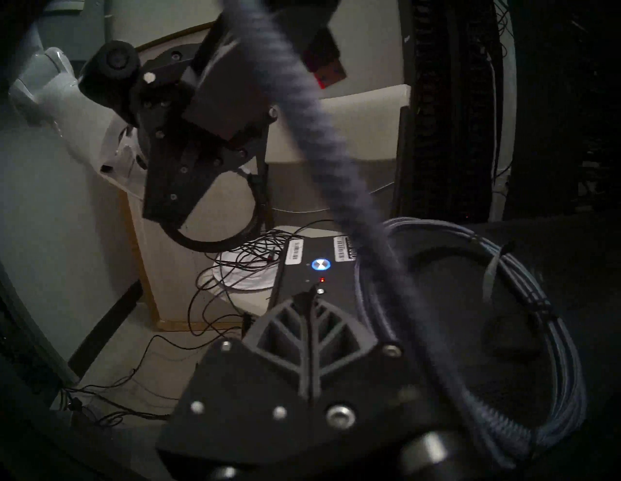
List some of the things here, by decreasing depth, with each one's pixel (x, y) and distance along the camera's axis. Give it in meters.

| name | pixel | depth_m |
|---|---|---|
| tangled black wire | [263, 252] | 0.669 |
| black electronic box | [326, 264] | 0.228 |

